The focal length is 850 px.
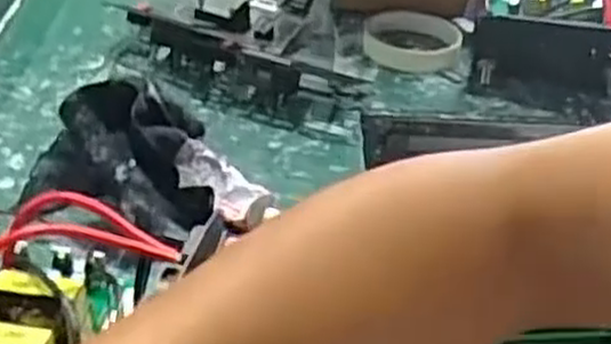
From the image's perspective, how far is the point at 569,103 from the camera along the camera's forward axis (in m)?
0.681

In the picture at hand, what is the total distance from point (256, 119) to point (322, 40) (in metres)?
0.149

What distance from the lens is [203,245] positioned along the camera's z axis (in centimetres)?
42.9

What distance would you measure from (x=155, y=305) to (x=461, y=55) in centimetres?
51.1

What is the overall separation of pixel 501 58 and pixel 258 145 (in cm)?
21.9

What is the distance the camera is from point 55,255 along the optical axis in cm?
46.2

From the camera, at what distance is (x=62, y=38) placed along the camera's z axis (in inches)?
28.08

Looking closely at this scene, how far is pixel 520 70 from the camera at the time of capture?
0.683 meters

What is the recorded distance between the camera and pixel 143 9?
26.79 inches

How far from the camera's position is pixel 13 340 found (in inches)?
15.32

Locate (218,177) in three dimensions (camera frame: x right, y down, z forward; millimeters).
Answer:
(-51, 3, 530)

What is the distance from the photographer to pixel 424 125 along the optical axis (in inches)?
25.64

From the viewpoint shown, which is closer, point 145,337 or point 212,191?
point 145,337

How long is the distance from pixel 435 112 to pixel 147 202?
0.837ft

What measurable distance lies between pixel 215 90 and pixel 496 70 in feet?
0.751

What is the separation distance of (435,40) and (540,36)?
125 mm

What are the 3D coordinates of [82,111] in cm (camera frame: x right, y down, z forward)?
(-12.6, -3.5, 50.8)

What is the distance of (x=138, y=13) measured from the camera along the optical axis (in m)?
0.681

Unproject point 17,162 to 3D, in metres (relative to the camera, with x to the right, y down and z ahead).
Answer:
(-0.179, -0.006, 0.565)
